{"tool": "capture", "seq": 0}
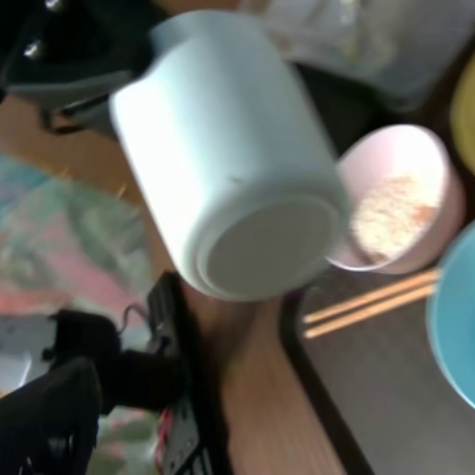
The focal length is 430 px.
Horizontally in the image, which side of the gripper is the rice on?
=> Right.
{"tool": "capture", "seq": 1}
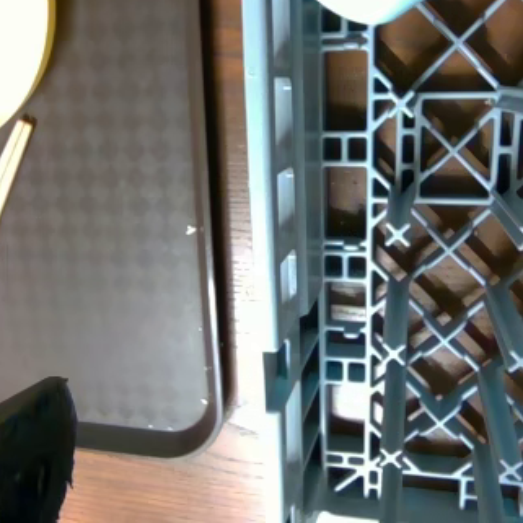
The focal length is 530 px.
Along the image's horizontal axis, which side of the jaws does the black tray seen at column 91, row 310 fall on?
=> Left.
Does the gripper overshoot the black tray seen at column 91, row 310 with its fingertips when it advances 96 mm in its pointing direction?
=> No.
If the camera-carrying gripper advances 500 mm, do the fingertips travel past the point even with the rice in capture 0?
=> Yes.
